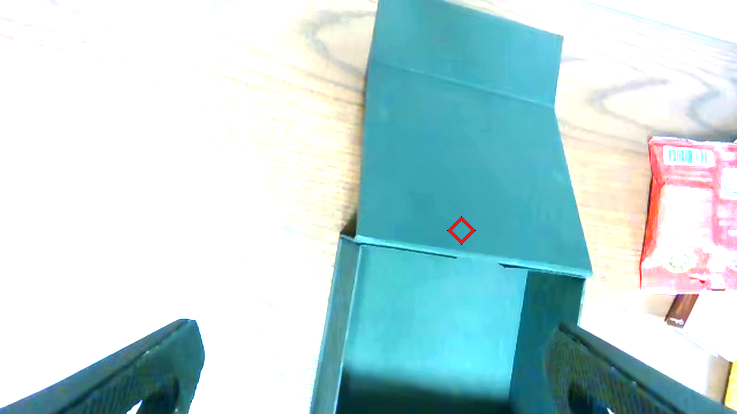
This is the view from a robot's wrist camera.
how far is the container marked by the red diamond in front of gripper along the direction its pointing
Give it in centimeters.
18.3 centimeters
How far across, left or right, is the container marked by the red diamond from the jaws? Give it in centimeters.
right by 7.0 centimeters
